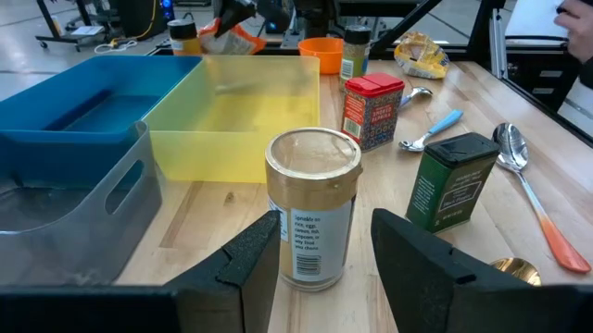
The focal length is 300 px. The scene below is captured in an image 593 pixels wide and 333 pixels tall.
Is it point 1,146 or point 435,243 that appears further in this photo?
point 1,146

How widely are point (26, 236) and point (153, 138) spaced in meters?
0.145

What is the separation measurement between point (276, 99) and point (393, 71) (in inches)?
10.91

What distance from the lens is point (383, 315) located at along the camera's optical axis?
0.706ft

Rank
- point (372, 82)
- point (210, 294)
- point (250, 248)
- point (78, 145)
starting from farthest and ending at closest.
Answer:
point (372, 82), point (78, 145), point (250, 248), point (210, 294)

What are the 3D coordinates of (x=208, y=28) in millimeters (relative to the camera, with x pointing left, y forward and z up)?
(156, 510, 242)

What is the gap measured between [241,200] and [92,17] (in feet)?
15.084

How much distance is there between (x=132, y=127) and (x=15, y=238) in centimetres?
15.0

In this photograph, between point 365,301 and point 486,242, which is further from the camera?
point 486,242

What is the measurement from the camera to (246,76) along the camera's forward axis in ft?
1.658

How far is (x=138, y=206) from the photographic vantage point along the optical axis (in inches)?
10.28

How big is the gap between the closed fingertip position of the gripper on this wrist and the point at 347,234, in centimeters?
10.4

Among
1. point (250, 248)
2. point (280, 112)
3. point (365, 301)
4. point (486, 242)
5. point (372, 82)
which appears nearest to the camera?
point (250, 248)

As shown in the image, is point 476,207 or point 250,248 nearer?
point 250,248

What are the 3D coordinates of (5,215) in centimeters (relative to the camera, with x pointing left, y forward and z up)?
(29.0, 29.3, -4.6)

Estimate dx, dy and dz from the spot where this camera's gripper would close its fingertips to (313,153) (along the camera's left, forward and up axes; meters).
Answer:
(0.001, 0.076, 0.029)

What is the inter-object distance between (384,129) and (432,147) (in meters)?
0.150

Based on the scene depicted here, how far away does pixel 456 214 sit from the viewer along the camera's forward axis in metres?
0.272

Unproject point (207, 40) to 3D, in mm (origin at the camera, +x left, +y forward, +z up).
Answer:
(156, 506, 220)

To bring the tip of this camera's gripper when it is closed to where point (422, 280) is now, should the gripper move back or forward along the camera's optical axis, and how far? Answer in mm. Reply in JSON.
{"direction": "back", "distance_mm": 40}

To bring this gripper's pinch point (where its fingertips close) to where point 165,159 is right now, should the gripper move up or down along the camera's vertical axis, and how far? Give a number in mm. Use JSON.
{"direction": "up", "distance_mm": 30}

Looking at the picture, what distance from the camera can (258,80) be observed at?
51.0cm

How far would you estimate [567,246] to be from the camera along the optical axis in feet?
0.858

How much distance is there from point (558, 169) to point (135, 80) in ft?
2.049

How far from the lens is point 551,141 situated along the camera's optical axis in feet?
1.320

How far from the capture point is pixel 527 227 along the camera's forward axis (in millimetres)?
283

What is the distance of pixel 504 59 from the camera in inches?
24.34
